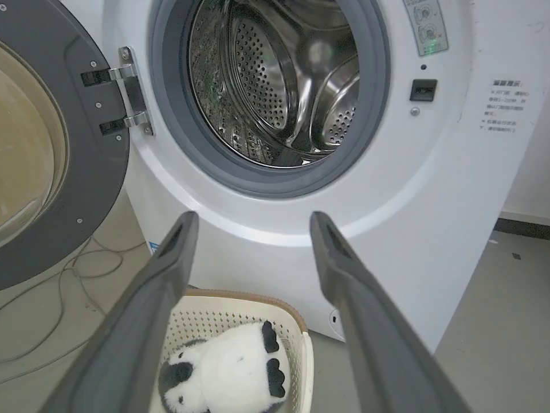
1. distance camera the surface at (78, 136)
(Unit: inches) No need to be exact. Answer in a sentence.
Seen from the camera, the surface at (78, 136) lies at a depth of 15 inches.
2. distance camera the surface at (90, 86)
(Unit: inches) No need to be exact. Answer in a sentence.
Seen from the camera, the surface at (90, 86) lies at a depth of 15 inches.
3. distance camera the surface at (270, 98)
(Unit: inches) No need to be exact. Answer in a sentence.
Seen from the camera, the surface at (270, 98) lies at a depth of 29 inches.
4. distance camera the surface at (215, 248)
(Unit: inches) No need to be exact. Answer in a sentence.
Seen from the camera, the surface at (215, 248) lies at a depth of 21 inches.
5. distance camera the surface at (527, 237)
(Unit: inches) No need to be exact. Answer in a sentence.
Seen from the camera, the surface at (527, 237) lies at a depth of 32 inches.
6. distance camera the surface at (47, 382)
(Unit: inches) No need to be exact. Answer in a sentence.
Seen from the camera, the surface at (47, 382) lies at a depth of 20 inches.
